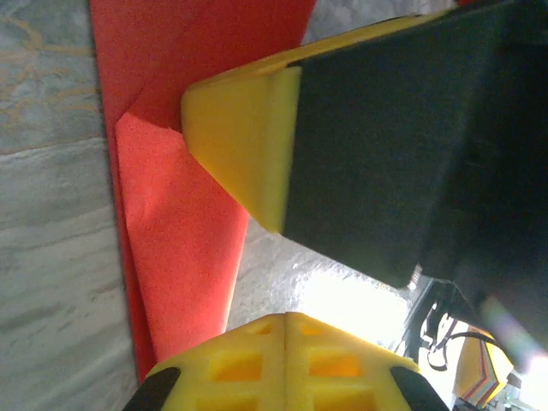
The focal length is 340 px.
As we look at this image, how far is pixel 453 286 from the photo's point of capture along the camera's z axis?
1.218ft

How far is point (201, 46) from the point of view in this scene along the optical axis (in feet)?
0.301

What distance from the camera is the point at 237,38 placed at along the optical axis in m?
0.100

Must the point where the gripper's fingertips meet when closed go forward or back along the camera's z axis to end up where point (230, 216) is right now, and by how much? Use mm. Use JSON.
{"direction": "forward", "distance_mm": 19}

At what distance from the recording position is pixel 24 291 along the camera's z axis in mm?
72

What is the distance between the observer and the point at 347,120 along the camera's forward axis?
6.1 cm

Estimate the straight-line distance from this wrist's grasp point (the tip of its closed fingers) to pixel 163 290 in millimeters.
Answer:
37

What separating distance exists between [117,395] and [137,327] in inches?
0.81

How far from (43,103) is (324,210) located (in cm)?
6.2

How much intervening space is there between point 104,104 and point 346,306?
17.2cm

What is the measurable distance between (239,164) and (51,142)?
0.130 ft

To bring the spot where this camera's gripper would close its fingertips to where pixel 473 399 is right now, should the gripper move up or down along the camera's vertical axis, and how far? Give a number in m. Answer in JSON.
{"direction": "down", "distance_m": 0.385}

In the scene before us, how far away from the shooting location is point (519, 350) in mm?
65

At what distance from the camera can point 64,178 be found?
7.3 centimetres

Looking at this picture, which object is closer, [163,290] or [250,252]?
[163,290]

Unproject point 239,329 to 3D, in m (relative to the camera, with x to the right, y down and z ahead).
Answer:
(-0.009, 0.029, 0.080)

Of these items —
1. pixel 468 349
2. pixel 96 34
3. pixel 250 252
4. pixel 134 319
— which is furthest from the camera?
pixel 468 349

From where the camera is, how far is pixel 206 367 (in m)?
0.064

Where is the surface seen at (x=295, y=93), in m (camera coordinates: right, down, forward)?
(0.003, -0.021, 0.062)

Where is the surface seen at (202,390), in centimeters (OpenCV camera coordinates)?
(-1.3, 3.2, 5.7)

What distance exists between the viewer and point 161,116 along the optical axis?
0.285 feet

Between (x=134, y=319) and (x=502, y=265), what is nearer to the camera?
(x=502, y=265)

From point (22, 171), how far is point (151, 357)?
6.4cm

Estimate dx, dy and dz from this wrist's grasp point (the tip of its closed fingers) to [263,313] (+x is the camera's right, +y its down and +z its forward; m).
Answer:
(-0.008, 0.010, 0.047)

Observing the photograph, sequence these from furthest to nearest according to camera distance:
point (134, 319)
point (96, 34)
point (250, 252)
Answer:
point (250, 252) → point (134, 319) → point (96, 34)
